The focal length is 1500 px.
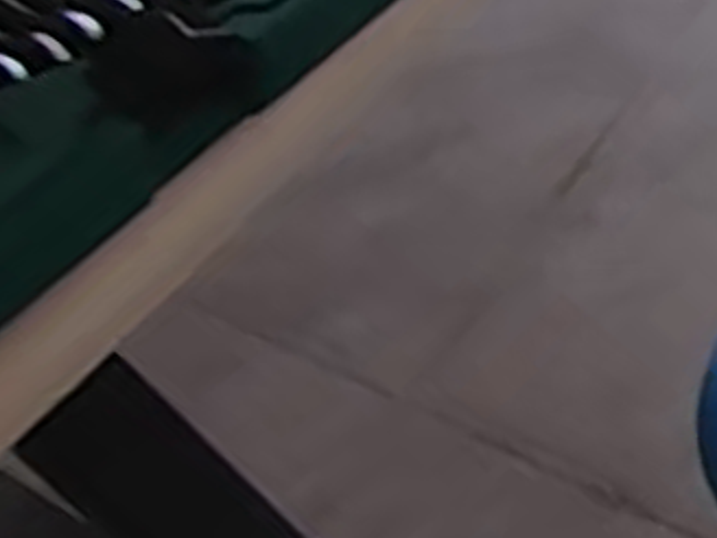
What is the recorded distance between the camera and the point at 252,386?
4.727ft

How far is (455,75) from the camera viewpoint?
5.208ft

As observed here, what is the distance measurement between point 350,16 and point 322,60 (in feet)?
0.066

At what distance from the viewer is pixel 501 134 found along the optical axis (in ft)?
5.246

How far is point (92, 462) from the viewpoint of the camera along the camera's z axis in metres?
0.792

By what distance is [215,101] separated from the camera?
0.561 meters

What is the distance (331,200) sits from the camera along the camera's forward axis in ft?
5.091

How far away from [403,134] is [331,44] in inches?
38.62

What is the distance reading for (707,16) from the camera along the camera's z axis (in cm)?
163.5

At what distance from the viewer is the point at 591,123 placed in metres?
1.602

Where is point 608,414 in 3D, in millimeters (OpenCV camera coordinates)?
(236, 137, 1402)

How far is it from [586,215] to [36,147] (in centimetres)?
111.8

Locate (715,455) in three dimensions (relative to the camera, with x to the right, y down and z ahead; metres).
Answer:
(0.213, 0.111, 0.877)

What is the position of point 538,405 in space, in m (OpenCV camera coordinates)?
(0.173, 0.131, 1.429)

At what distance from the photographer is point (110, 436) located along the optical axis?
78.8 cm
